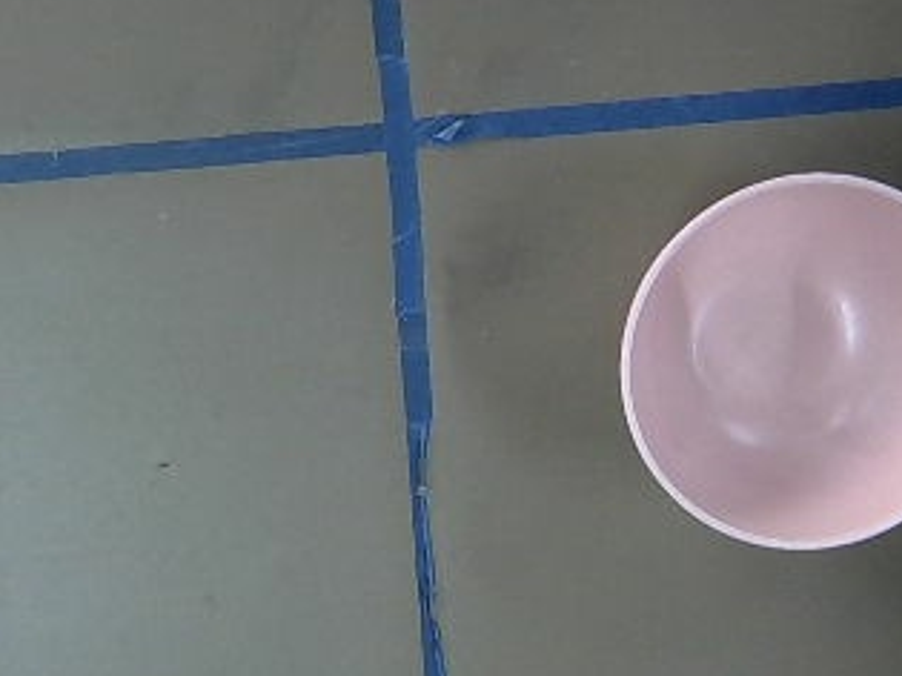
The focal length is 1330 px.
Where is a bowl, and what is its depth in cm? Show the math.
Location: (814, 339)
Edge pixels: (810, 173), (810, 548)
Size in pixels = 548 − 173 = 375 px
Actual size ≈ 12.0 cm
Depth = focal length × actual size ÷ size in pixels = 1330 × 12.0 ÷ 375 = 42.6 cm
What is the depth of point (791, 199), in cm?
42.6
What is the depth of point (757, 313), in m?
0.46
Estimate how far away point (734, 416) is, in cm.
46.9
